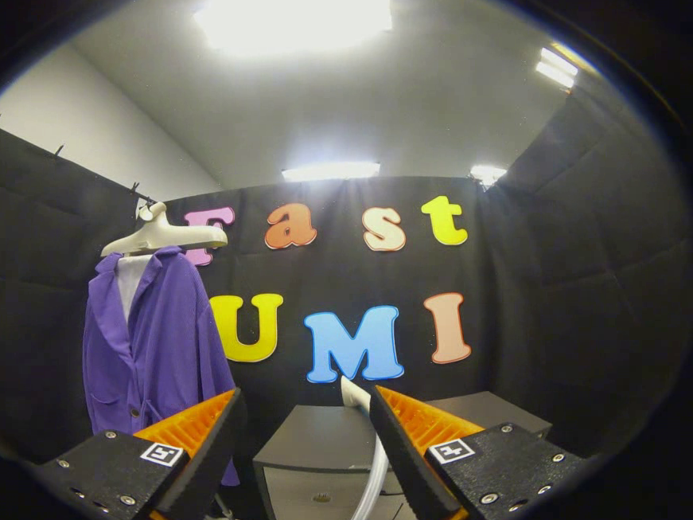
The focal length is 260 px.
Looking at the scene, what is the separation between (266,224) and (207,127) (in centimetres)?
198.4

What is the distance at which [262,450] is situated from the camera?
31.8cm

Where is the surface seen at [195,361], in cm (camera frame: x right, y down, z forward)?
(-26.0, 20.3, 36.7)

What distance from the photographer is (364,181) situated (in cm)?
123.3

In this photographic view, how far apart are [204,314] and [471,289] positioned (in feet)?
2.981

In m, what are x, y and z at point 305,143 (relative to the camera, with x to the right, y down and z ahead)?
(-0.412, -1.507, 2.642)

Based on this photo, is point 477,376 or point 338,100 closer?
point 477,376

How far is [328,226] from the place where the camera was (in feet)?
3.640

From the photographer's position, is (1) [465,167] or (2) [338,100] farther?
(1) [465,167]

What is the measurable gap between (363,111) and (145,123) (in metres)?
2.067

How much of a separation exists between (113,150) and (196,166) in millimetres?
1469

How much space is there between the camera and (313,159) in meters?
2.976

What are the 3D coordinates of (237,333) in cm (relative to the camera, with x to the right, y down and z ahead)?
(-41.2, 32.0, 89.7)

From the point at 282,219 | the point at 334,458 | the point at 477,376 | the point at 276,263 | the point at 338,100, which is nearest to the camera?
the point at 334,458

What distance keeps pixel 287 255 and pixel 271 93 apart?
74.72 inches

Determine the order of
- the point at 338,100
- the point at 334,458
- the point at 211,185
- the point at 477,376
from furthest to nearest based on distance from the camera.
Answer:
1. the point at 211,185
2. the point at 338,100
3. the point at 477,376
4. the point at 334,458

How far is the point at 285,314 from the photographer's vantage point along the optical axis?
36.92 inches

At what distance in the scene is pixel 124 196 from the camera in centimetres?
103.4

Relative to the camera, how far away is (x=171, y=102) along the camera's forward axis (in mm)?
1554

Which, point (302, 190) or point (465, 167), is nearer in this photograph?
point (302, 190)

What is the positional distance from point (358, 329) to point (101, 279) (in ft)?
2.671

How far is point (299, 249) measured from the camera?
3.487ft

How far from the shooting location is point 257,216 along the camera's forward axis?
113.2 centimetres
